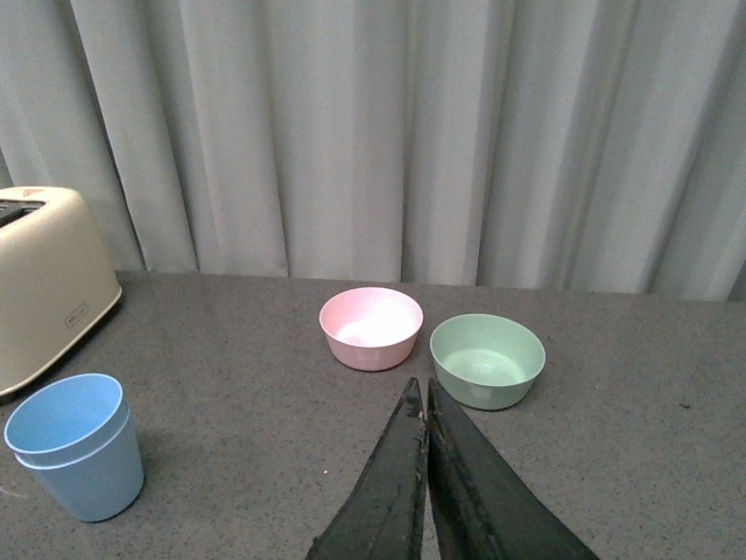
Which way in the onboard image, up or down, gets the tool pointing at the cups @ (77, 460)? down
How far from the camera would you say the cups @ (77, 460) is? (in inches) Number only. 12.6
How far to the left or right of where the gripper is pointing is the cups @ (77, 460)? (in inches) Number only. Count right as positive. -8.5
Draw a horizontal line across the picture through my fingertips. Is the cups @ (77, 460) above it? no
